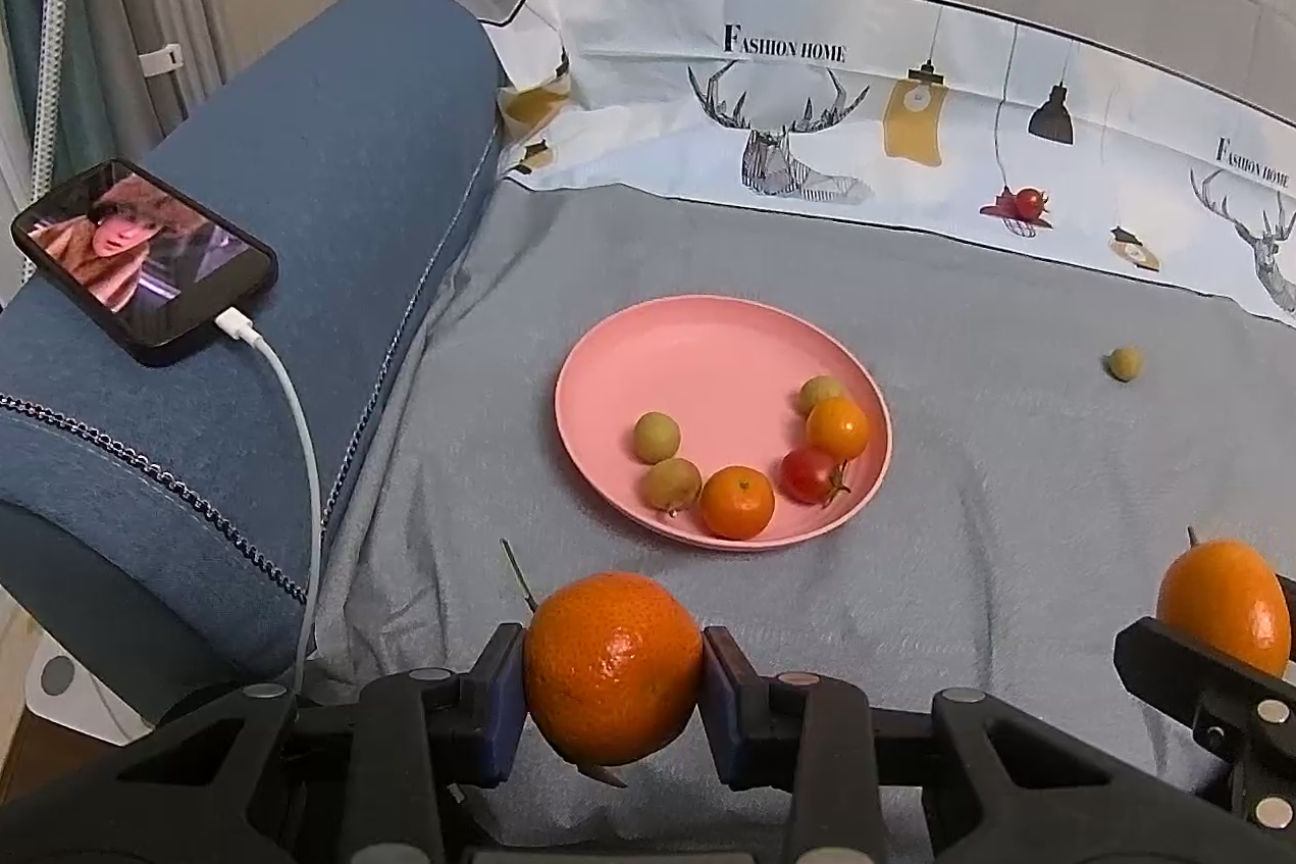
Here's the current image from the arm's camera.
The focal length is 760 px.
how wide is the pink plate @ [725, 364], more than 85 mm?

Yes

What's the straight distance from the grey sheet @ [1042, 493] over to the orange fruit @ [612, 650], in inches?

Roughly 16.2 in

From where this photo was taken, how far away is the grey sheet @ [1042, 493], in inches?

Roughly 17.2 in

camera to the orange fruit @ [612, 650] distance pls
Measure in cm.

Roughly 13.0 cm

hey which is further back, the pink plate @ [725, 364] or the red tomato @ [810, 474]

The pink plate

